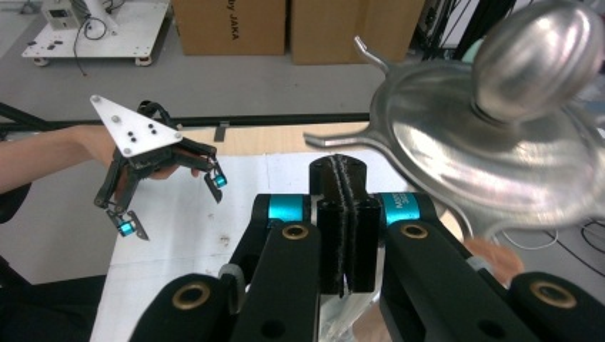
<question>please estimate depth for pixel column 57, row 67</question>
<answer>From the viewpoint of this photo, pixel column 57, row 67 is 1.75 m away.</answer>
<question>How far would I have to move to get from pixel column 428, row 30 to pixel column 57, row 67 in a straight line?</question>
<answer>The Euclidean distance from pixel column 428, row 30 to pixel column 57, row 67 measures 2.17 m.</answer>
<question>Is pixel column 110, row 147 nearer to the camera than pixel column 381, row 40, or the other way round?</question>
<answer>In this photo, of pixel column 381, row 40 and pixel column 110, row 147, the one closer to the camera is pixel column 110, row 147.</answer>
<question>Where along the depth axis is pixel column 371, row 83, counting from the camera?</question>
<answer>In this image, the depth of pixel column 371, row 83 is roughly 1.82 m.</answer>
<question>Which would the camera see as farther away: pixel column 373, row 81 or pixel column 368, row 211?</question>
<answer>Seen from the camera, of pixel column 373, row 81 and pixel column 368, row 211 the further one is pixel column 373, row 81.</answer>
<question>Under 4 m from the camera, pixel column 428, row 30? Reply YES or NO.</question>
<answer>YES.</answer>
